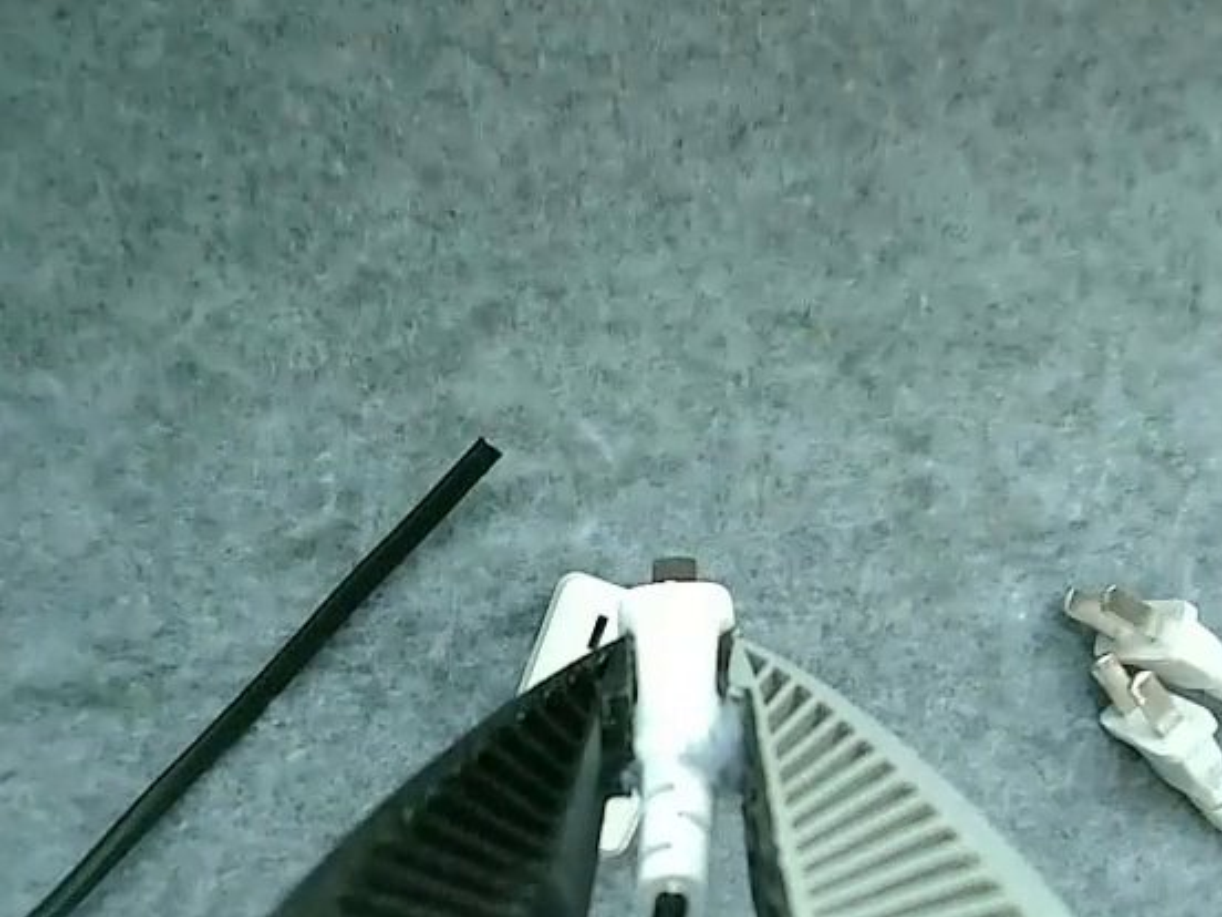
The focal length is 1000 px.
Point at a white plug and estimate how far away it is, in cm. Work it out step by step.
Location: (1154, 634)
Opposite edges: (1160, 679), (1191, 605)
Size in pixels = √((1191 − 1160)² + (679 − 605)²) = 80 px
Physical size ≈ 1.8 cm
Depth = focal length × physical size ÷ size in pixels = 1000 × 1.8 ÷ 80 = 22.5 cm
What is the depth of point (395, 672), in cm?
19.7
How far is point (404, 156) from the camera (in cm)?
20.2
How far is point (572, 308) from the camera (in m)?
0.207
